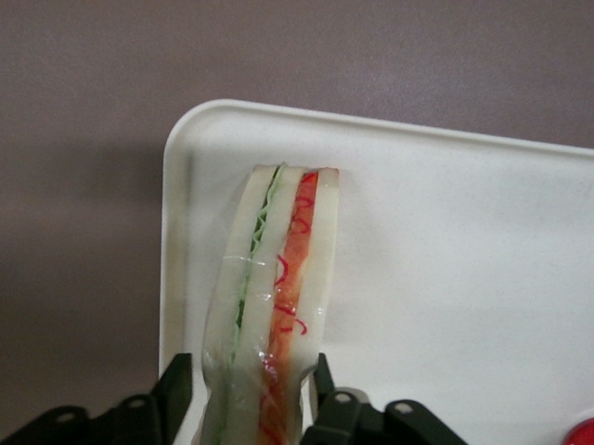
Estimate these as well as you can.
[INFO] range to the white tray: 0.22 meters
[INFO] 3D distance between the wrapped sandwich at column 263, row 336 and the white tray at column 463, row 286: 0.14 meters
